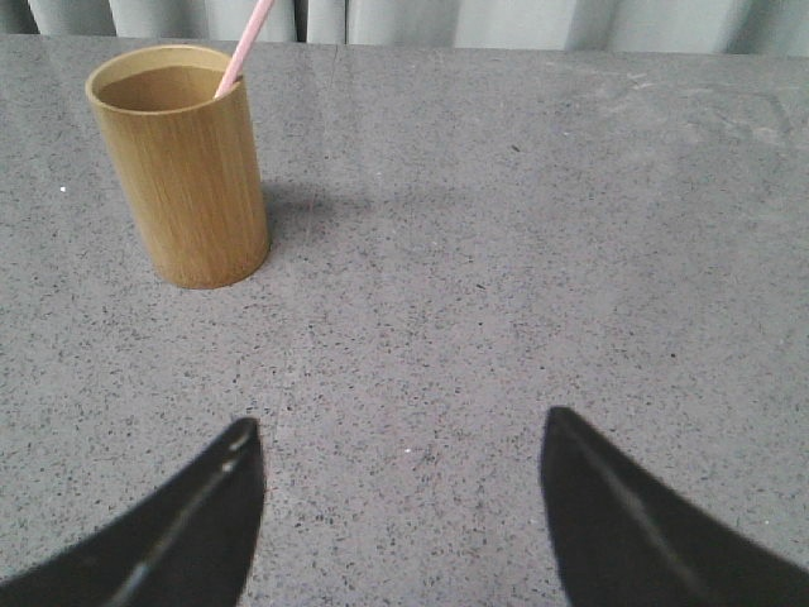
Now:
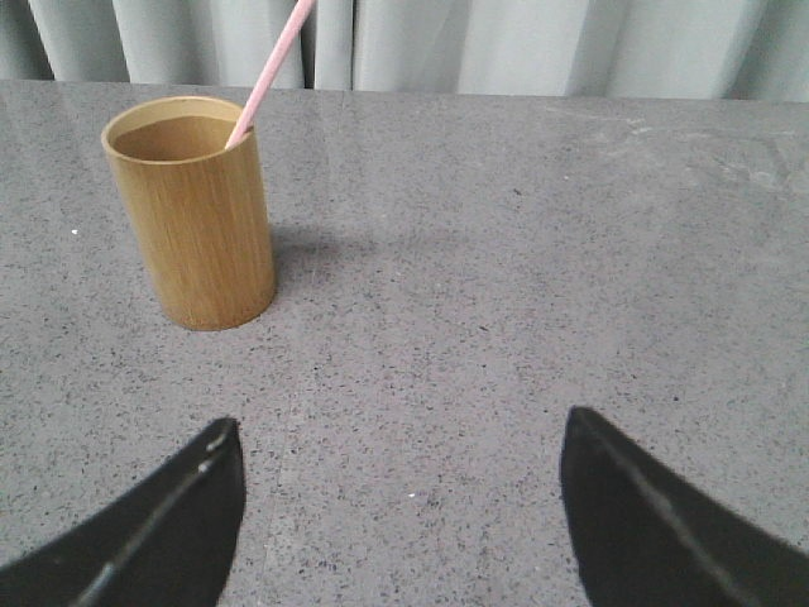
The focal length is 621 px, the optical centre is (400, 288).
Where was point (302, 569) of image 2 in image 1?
[299, 523]
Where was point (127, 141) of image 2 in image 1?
[112, 91]
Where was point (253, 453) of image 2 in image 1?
[249, 410]
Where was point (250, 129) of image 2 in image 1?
[240, 79]
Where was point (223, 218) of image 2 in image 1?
[213, 172]
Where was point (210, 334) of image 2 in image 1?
[203, 292]
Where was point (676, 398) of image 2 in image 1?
[674, 355]
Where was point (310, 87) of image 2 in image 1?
[302, 41]
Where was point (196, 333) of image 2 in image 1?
[189, 291]
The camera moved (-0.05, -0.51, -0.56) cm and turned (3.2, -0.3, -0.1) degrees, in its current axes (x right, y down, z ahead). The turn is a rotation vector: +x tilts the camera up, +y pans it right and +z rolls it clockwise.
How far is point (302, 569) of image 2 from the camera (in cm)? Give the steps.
Match in image 1: (299, 523)
Lens distortion: small
With the camera's turn undone = (299, 523) rotated by (-3.2, 0.3, 0.1) degrees = (300, 563)
Parallax in y = 563 - 569 = -6 px, too small to triangulate
Depth ≈ 30.1 cm
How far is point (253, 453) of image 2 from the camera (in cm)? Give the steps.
Match in image 1: (249, 410)
Lens distortion: small
With the camera's turn undone = (249, 410) rotated by (-3.2, 0.3, 0.1) degrees = (250, 446)
Parallax in y = 446 - 453 = -7 px, too small to triangulate
Depth ≈ 34.7 cm
